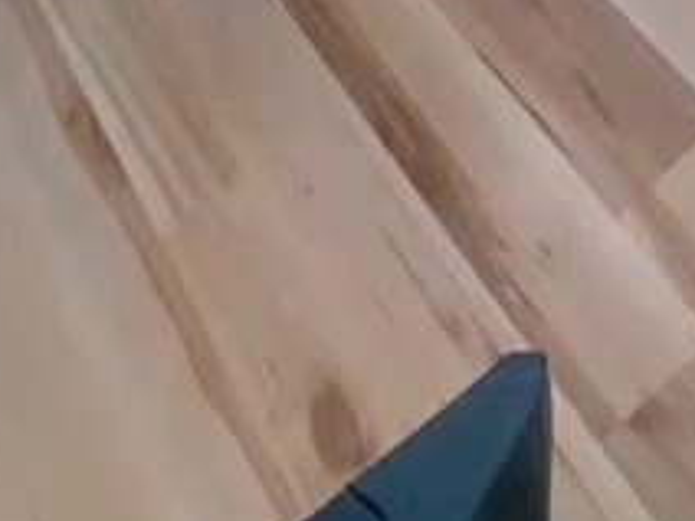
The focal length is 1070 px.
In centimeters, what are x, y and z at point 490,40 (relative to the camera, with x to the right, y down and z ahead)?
(4.8, -7.4, 35.4)

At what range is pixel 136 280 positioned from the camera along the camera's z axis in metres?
0.412

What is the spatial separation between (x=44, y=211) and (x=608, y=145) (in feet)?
0.774

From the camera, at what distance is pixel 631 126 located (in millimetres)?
314

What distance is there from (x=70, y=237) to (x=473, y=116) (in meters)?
0.173

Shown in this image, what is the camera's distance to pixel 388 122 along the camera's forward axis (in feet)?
1.207

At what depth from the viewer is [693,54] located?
1.012ft

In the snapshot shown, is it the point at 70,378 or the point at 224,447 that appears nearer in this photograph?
the point at 224,447

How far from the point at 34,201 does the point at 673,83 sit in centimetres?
26.4

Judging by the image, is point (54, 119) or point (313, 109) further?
point (54, 119)

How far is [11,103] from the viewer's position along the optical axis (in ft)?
1.590

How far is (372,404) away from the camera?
33.8 centimetres

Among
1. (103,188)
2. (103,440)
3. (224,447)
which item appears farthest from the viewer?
(103,188)

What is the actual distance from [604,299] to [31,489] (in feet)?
0.722

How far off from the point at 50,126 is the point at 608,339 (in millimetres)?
265

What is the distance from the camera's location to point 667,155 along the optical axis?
0.997ft

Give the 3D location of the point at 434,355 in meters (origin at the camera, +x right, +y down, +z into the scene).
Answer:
(0.028, 0.029, 0.330)

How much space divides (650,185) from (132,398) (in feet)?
0.644

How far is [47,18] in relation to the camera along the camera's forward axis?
0.490 meters

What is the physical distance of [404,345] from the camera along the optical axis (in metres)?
0.337

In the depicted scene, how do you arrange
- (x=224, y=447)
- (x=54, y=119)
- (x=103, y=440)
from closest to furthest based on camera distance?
(x=224, y=447)
(x=103, y=440)
(x=54, y=119)

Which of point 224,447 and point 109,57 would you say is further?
point 109,57

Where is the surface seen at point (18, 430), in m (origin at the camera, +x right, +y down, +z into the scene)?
(-0.114, 0.061, 0.422)
